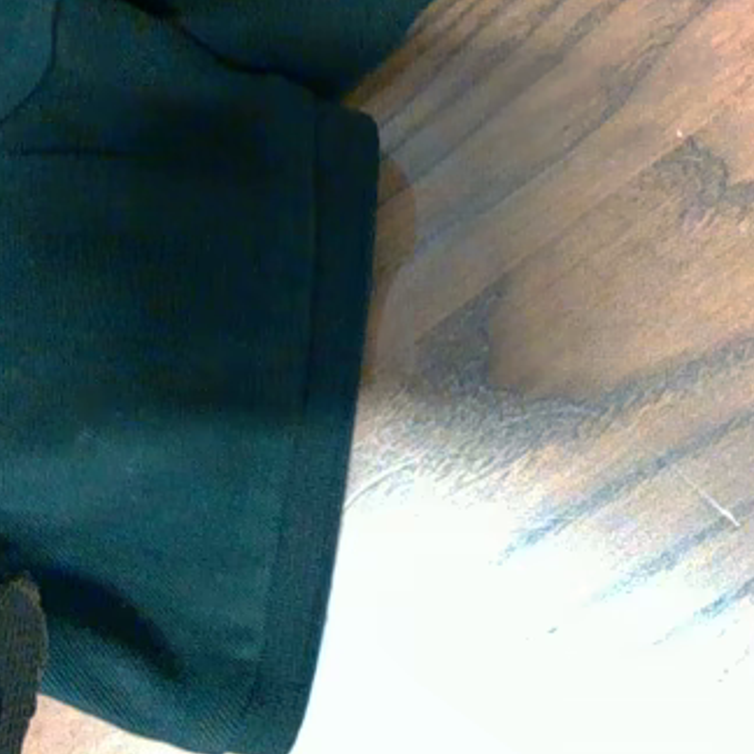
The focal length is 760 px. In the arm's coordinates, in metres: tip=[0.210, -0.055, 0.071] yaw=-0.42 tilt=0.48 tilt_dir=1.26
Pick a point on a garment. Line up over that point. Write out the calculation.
Garment: at (12, 371)
Where the gripper would land: (428, 517)
Offset right in the picture ≈ -0.089 m
Offset up in the picture ≈ 0.033 m
Picture right, in the arm's axes = (cos(yaw), sin(yaw)) = (cos(-0.42), sin(-0.42)) = (0.913, -0.408)
Picture up, in the arm's axes = (-sin(yaw), cos(yaw)) = (0.408, 0.913)
Move = offset right * picture right + offset up * picture up = -0.089 * (0.913, -0.408) + 0.033 * (0.408, 0.913) = (-0.068, 0.066) m
New position = tip + move = (0.210, -0.055) + (-0.068, 0.066) = (0.142, 0.011) m
Distance to move = sqrt((-0.068)^2 + 0.066^2) = 0.095 m
Lined up to begin with (within 0.02 m)? 0.095 >= 0.02, so no
